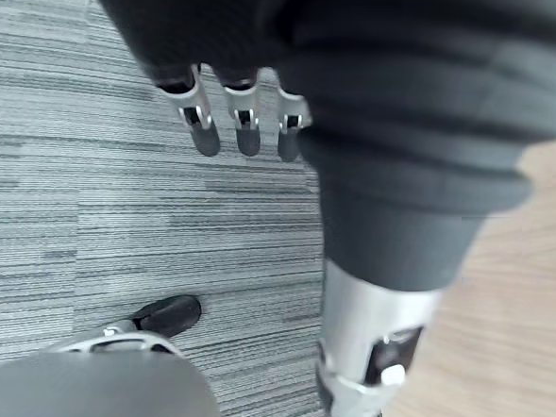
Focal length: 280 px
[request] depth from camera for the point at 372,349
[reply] about 98 millimeters
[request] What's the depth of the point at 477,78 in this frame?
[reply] about 43 millimeters
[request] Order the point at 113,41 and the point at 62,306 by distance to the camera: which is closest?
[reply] the point at 62,306
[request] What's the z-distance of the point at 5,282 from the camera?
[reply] about 481 millimeters
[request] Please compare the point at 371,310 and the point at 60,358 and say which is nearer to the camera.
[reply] the point at 371,310
